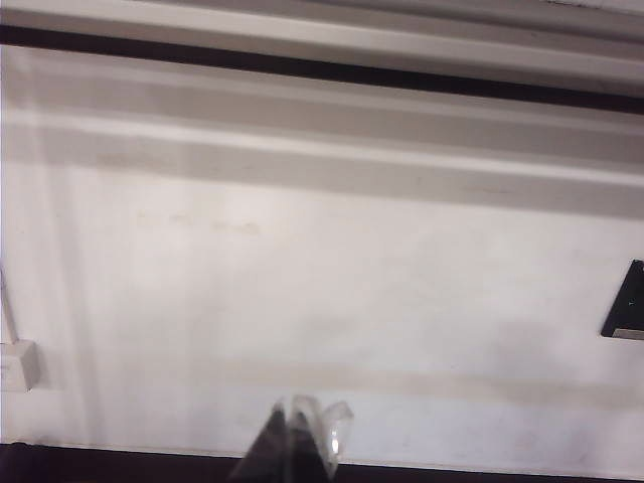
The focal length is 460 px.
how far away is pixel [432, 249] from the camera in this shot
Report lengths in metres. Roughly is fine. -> 0.79 m
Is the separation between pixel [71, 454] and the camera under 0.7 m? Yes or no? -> no
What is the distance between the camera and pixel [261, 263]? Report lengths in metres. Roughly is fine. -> 0.79 m
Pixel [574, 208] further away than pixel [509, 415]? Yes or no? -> no
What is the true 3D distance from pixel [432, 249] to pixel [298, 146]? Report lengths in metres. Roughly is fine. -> 0.29 m
